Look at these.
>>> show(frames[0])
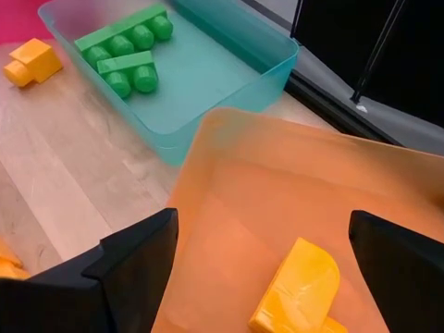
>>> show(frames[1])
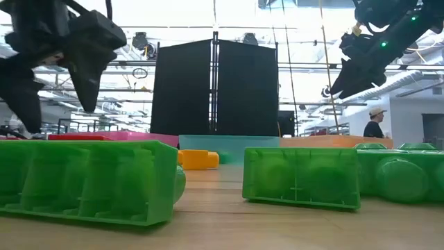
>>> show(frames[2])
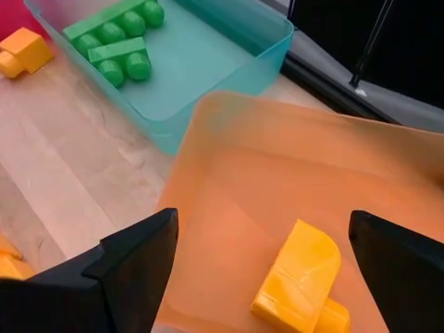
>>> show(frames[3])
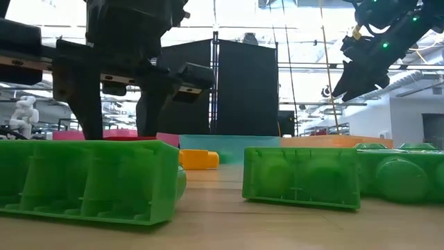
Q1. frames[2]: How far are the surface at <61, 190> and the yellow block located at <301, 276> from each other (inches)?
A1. Straight line: 9.5 inches.

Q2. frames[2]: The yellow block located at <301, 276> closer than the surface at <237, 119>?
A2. yep

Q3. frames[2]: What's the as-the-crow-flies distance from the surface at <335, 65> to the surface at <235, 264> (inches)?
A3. Somewhere around 59.8 inches.

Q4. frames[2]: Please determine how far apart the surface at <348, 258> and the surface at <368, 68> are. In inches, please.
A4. Approximately 54.1 inches.

